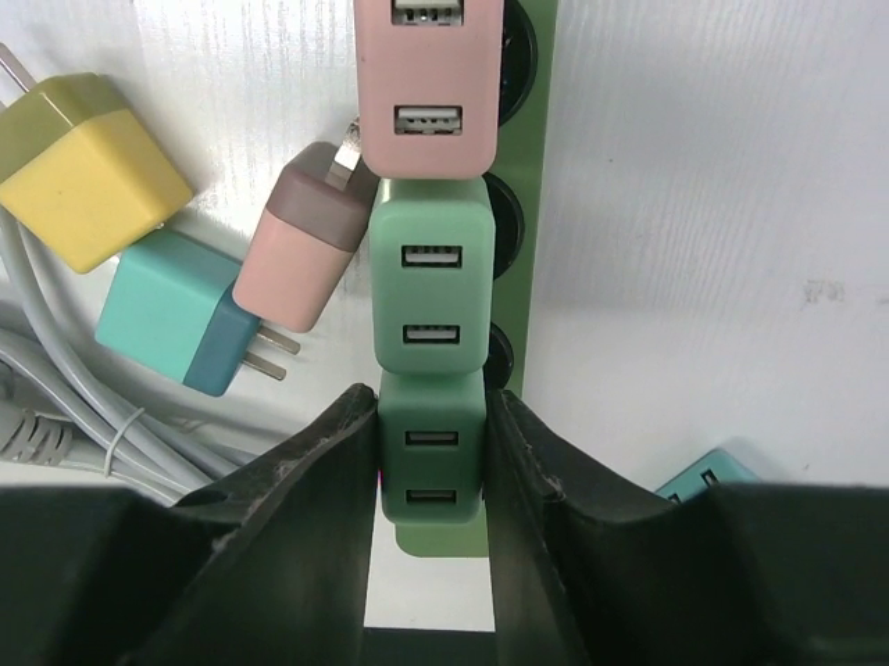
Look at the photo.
Q1. If you push the plug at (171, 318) sideways from its left side, as seen from the camera, does it move toward the gripper or away from the gripper?
A1. toward the gripper

Q2. With the camera turned upside down around its lens axis, which side of the green power strip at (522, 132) would the plug be on, right or left?
A2. right

